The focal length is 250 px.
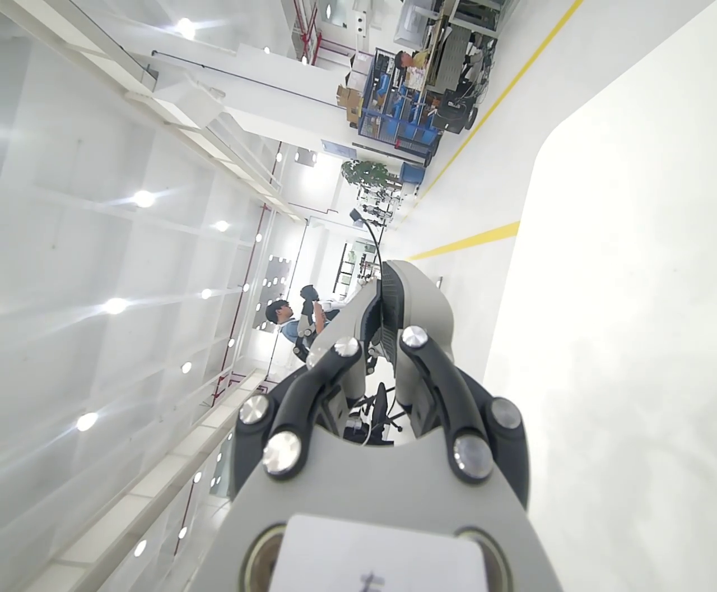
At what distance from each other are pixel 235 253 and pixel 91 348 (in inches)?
123.27

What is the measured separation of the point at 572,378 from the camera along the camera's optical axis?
272mm

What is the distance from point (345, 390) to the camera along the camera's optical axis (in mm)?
84

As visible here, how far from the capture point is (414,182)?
17.105 ft

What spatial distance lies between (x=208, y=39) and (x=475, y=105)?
4.478m

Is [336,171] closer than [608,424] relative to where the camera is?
No

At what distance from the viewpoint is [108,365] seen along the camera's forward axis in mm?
3958

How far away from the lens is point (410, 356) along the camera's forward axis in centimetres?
8.3

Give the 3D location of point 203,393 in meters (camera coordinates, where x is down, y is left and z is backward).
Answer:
(2.826, 4.297, -6.080)

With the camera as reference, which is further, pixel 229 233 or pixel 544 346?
pixel 229 233

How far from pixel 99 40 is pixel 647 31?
16.531ft

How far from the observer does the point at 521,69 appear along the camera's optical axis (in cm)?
219.5

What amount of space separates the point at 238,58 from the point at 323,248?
4.209 meters

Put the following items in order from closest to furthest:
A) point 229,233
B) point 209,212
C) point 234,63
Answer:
point 234,63
point 209,212
point 229,233

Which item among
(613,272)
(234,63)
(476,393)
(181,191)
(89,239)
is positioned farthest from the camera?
(181,191)

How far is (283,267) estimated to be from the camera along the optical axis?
7161 millimetres

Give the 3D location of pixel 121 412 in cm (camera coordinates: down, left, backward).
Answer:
(233.2, 444.9, -429.4)

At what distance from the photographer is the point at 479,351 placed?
5.726 ft

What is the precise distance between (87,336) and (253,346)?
356.2 centimetres

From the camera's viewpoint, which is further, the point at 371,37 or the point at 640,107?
the point at 371,37

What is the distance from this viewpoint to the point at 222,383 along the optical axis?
6.604 metres

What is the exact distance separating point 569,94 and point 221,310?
7.143 metres

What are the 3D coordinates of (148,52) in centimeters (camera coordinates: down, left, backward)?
(-325.8, 336.4, -360.8)
